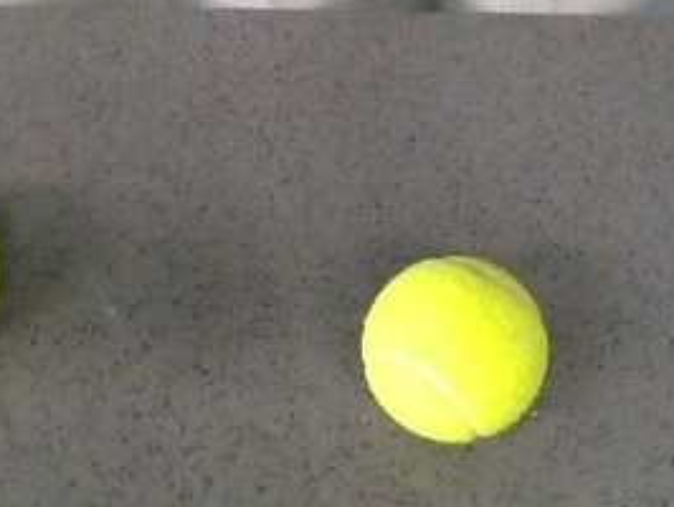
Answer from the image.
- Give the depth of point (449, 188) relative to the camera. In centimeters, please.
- Roughly 45.4 centimeters.
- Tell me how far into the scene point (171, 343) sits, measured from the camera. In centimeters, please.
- About 41.9 centimeters.
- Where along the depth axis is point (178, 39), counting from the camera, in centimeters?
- Estimated at 52.1 centimeters.
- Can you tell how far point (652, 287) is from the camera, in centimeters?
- Approximately 41.9 centimeters.
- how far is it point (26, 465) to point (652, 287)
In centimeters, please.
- Looks like 26.1 centimeters.
